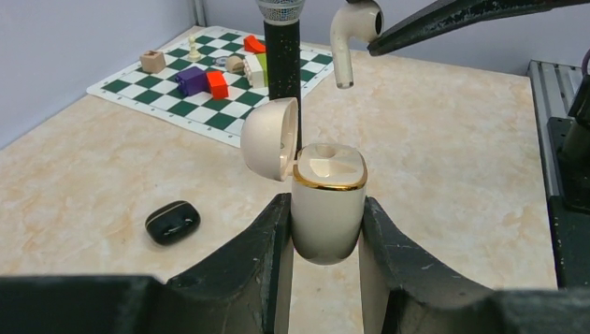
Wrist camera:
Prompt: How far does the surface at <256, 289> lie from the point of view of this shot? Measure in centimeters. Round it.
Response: Roughly 7 cm from the viewpoint.

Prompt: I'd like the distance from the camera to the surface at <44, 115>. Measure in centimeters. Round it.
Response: I'd say 65 cm.

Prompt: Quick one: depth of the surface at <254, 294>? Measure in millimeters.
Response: Somewhere near 73 mm.

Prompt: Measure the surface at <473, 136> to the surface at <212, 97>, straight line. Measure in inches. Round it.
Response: Approximately 16 in.

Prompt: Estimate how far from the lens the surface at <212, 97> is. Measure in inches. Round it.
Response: The camera is 26 in from the surface at <212, 97>.

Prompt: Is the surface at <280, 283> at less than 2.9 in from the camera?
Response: no

